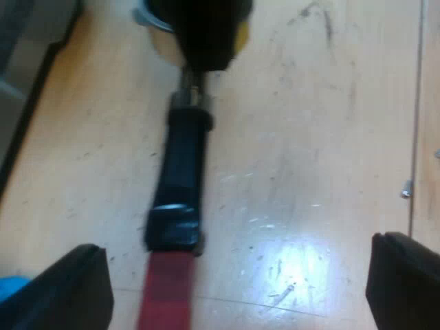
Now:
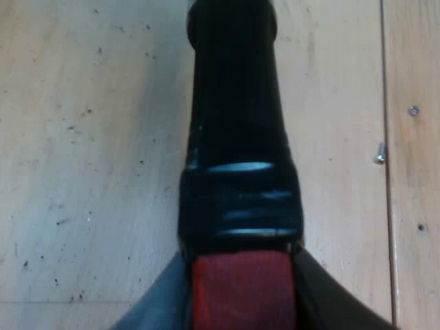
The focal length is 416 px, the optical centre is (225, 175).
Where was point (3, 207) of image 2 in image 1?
[103, 212]
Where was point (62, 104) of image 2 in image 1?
[150, 136]
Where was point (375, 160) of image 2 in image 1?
[401, 195]
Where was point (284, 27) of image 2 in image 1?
[331, 78]
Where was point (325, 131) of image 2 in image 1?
[359, 168]
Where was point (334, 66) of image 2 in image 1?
[371, 112]
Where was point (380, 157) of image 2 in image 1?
[405, 193]
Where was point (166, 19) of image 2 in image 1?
[233, 70]
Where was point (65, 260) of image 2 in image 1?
[145, 256]
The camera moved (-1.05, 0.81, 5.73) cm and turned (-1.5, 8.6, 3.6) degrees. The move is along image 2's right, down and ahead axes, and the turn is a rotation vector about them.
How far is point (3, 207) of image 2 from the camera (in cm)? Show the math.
In image 1: (103, 212)
Lens distortion: small
Without the rotation = (103, 212) rotated by (1.5, -8.6, -3.6) degrees = (34, 213)
Disparity in x = 34 − 3 = 31 px
Pixels from centre = 34 − 225 = -191 px
Depth = (focal length × move right − pixels from centre × move ahead) ÷ disparity = (416 × (-1.05) − (-191) × 5.73) ÷ 31 = (-436.8 − (-1094.43)) ÷ 31 = 657.63 ÷ 31 = 21.2 cm
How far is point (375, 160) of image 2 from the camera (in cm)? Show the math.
In image 1: (401, 195)
Lens distortion: small
Without the rotation = (401, 195) rotated by (1.5, -8.6, -3.6) degrees = (332, 175)
Disparity in x = 332 − 375 = -43 px
Pixels from centre = 332 − 225 = 107 px
Depth = (focal length × move right − pixels from centre × move ahead) ÷ disparity = (416 × (-1.05) − 107 × 5.73) ÷ (-43) = (-436.8 − 613.11) ÷ (-43) = -1049.91 ÷ (-43) = 24.4 cm
